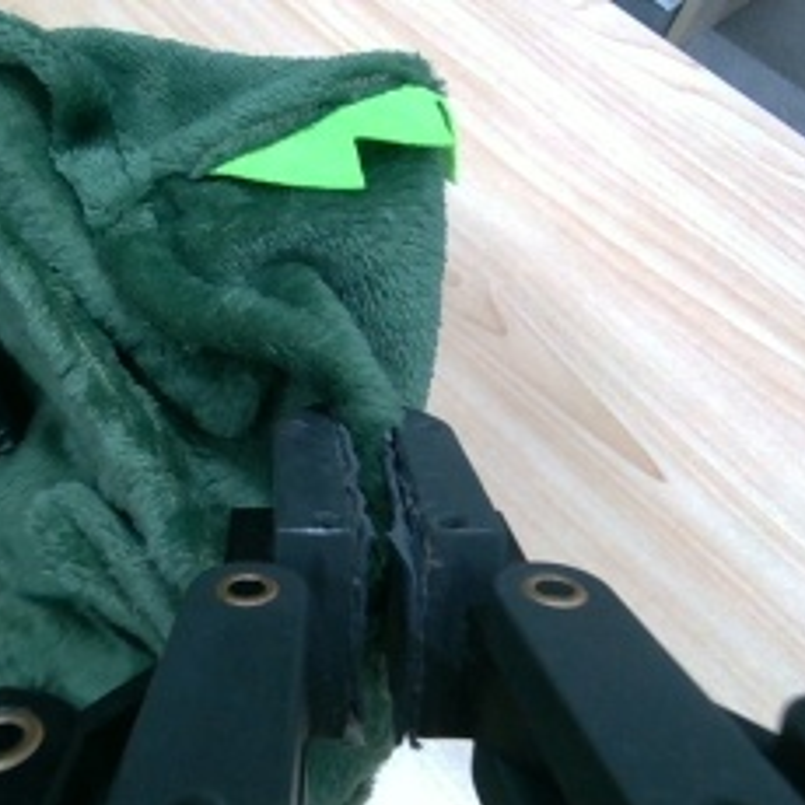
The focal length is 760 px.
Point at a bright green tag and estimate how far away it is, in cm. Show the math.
Location: (404, 117)
Edge pixels: (251, 152), (453, 128)
Size in the image = sqrt((453 - 251)**2 + (152 - 128)**2) = 203 px
Actual size ~ 2.8 cm
Distance = focal length * actual size / size in the image = 760 * 2.8 / 203 = 10.5 cm
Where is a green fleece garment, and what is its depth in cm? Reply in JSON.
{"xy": [197, 302], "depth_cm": 9.8}
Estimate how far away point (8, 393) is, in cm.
15.8
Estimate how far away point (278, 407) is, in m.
0.104
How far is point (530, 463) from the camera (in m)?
0.248
